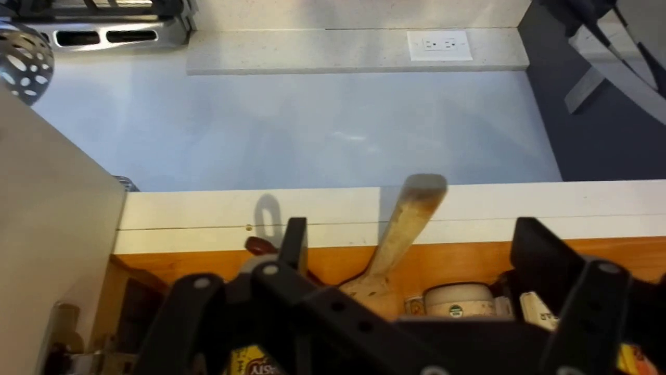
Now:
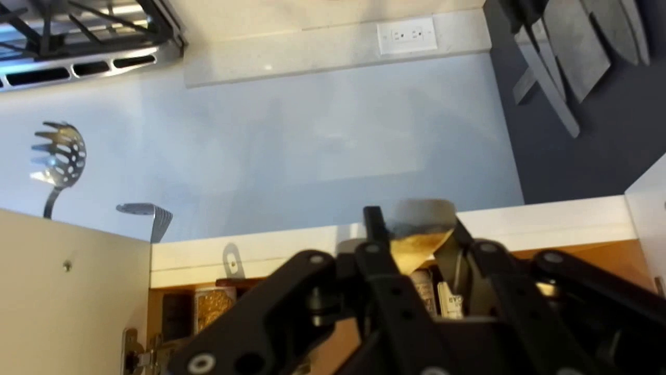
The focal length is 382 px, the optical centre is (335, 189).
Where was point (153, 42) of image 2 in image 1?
[158, 16]
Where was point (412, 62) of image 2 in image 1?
[444, 72]
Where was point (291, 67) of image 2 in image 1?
[310, 64]
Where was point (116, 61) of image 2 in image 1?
[110, 34]
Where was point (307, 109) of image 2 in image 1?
[326, 108]
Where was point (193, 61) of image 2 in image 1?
[199, 47]
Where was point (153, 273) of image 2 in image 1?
[122, 232]
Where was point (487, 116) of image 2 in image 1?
[529, 133]
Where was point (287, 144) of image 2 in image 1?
[301, 142]
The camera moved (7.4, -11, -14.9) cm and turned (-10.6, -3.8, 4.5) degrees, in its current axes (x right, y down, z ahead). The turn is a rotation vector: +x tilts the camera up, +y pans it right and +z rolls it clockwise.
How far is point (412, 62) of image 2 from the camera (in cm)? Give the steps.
In image 1: (444, 72)
Lens distortion: small
With the camera's turn undone = (444, 72) rotated by (10.6, 3.8, -4.5) degrees = (469, -25)
Parallax in y = -25 - 62 = -87 px
Pixels from centre = -25 - 189 = -214 px
Depth = (focal length · move down - pixels from centre · move ahead) / parallax = (382 · (-11) - (-214) · (-14.9)) / (-87) = (-4202 - 3188.6) / (-87) = -7390.6 / (-87) = 84.9 cm
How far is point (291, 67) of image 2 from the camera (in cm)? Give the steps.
In image 1: (310, 64)
Lens distortion: small
With the camera's turn undone = (310, 64) rotated by (10.6, 3.8, -4.5) degrees = (321, -18)
Parallax in y = -18 - 67 = -85 px
Pixels from centre = -18 - 189 = -207 px
Depth = (focal length · move down - pixels from centre · move ahead) / parallax = (382 · (-11) - (-207) · (-14.9)) / (-85) = (-4202 - 3084.3) / (-85) = -7286.3 / (-85) = 85.7 cm
